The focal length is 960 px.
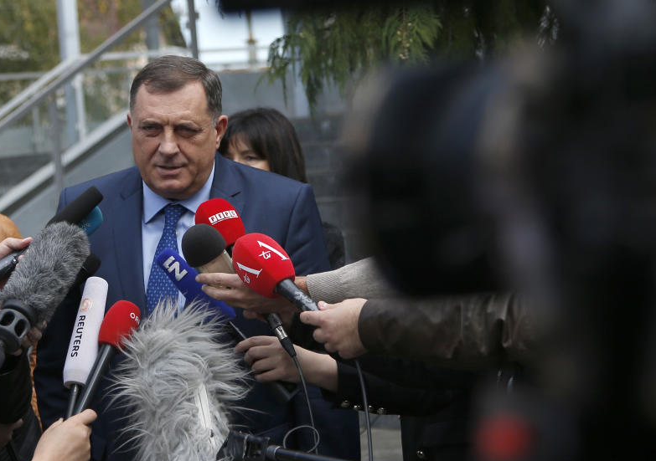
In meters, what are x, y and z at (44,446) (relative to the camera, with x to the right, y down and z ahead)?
(-0.65, 0.50, 2.23)

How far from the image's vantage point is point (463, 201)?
82cm

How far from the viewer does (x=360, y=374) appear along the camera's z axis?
7.25ft

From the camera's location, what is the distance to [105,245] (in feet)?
9.27

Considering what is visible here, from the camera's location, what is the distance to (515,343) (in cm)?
176

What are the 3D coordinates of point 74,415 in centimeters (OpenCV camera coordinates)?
(-60, 44, 228)

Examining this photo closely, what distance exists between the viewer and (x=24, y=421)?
3.14m

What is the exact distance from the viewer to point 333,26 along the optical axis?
389 centimetres

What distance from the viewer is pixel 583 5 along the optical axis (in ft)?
2.41

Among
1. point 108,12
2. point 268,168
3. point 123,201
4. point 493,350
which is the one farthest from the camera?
point 108,12

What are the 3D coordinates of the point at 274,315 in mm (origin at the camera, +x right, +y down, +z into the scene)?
(-127, 203, 2287)

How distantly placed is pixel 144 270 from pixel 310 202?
53 cm

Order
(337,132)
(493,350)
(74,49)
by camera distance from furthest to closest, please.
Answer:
(74,49) → (337,132) → (493,350)

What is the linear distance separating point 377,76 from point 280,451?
1378 millimetres

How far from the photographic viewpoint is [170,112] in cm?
293

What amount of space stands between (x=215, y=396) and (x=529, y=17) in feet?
3.71

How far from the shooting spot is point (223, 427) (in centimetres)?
226

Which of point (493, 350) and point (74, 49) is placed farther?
point (74, 49)

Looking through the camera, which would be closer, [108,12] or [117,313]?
[117,313]

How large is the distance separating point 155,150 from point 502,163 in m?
2.20

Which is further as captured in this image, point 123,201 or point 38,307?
point 123,201

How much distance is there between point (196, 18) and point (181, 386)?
505 centimetres

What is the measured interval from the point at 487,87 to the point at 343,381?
5.51ft
